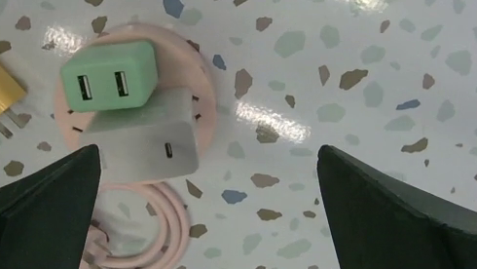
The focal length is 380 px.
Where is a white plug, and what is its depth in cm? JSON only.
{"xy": [146, 142], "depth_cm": 18.1}
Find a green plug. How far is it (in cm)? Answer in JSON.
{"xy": [113, 76], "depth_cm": 18.0}
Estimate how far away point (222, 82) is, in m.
0.259
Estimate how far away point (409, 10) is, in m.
0.243
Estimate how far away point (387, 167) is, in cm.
28.2
